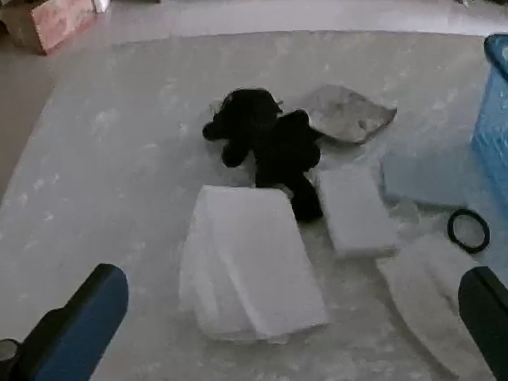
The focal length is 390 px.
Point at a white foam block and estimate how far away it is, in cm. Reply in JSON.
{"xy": [358, 213], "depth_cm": 35.0}
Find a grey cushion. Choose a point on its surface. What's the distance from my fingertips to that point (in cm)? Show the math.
Where the fingertips would meet: at (287, 252), depth ~ 13.1 cm
Grey cushion: at (347, 113), depth ~ 45.4 cm
Forward = object depth - fingertip depth = 45.4 - 13.1 = 32.3 cm
Right of the fingertips ~ 7.0 cm
Down from the fingertips ~ -7.8 cm
Straight-line distance = sqrt(forward**2 + right**2 + down**2) = sqrt(32.3**2 + 7.0**2 + (-7.8)**2) = 34.0 cm
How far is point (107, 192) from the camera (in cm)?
37.3
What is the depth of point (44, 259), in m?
0.314
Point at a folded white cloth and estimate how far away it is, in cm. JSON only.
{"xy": [250, 267], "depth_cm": 28.5}
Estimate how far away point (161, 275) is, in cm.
31.4
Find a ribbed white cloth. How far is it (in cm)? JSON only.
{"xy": [425, 298], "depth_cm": 30.1}
